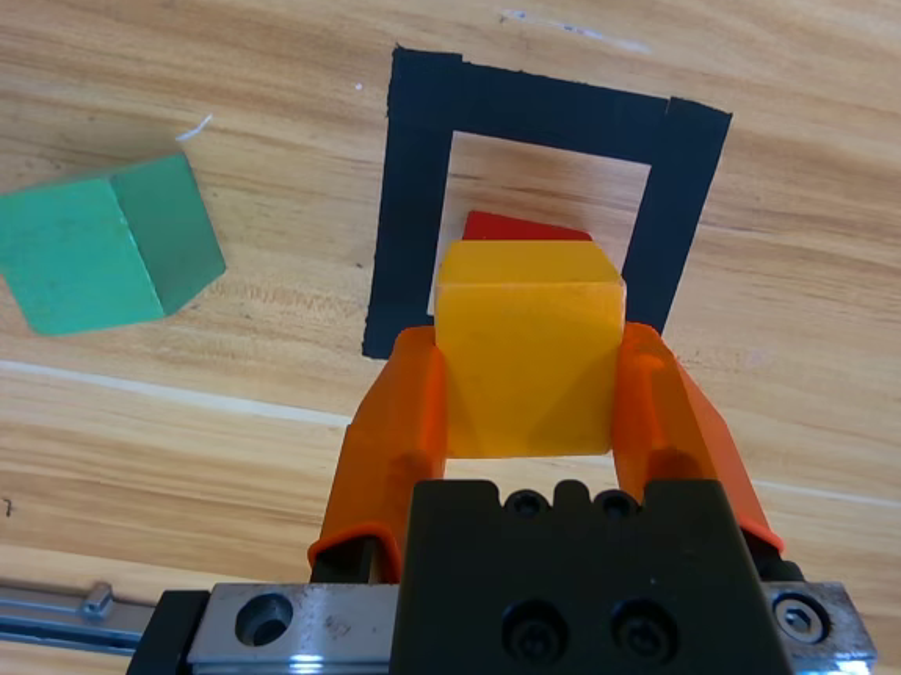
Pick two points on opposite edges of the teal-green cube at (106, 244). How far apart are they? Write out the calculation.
Physical size ≈ 4.1 cm
Opposite edges: (89, 173), (126, 322)
Size in pixels = √((126 − 89)² + (322 − 173)²) = 154 px
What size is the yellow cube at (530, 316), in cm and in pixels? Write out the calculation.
Physical size ≈ 5.0 cm
Opposite edges: (530, 241), (530, 454)
Size in pixels = 454 − 241 = 213 px
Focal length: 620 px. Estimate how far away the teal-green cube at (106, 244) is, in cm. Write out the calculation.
Depth = focal length × physical size ÷ size in pixels = 620 × 4.1 ÷ 154 = 16.5 cm
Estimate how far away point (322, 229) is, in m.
0.201
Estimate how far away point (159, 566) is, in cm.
26.1
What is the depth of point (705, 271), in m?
0.205
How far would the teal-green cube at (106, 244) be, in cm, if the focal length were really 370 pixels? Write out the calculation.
Depth = focal length × physical size ÷ size in pixels = 370 × 4.1 ÷ 154 = 9.9 cm
